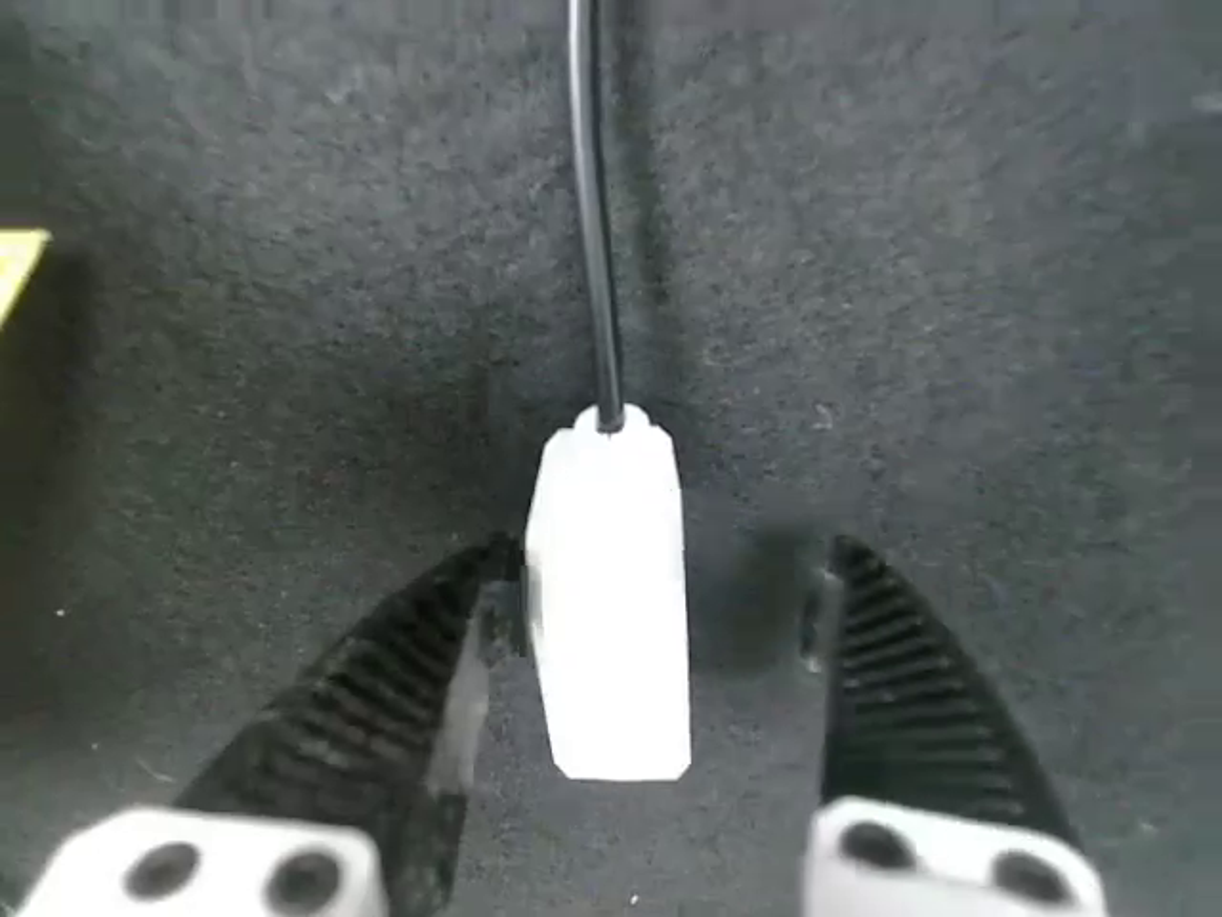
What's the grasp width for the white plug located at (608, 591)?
2.3 cm
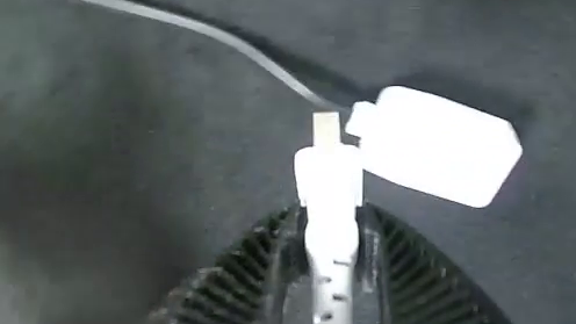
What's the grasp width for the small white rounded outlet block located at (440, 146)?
3.4 cm
